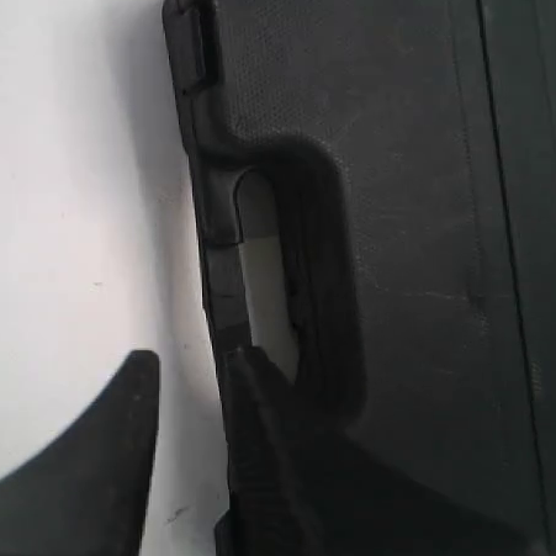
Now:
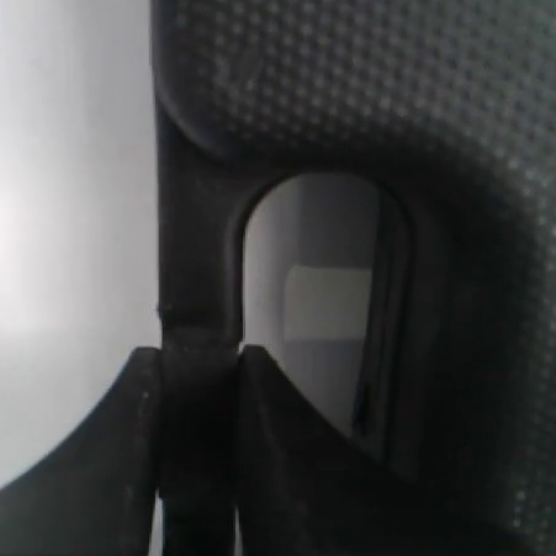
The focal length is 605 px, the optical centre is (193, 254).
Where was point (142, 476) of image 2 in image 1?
on the gripper
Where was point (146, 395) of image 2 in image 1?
on the gripper
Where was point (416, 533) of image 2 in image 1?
on the gripper
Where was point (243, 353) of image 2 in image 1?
on the gripper
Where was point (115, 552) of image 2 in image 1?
on the gripper
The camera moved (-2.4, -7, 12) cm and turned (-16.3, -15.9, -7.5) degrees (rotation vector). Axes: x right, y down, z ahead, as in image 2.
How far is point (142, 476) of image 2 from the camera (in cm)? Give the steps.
Same point in image 1: it moves with the camera, so can't triangulate
Depth by eye ≈ 7.5 cm
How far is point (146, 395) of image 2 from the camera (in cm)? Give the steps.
Same point in image 1: it moves with the camera, so can't triangulate
Depth by eye ≈ 9.4 cm
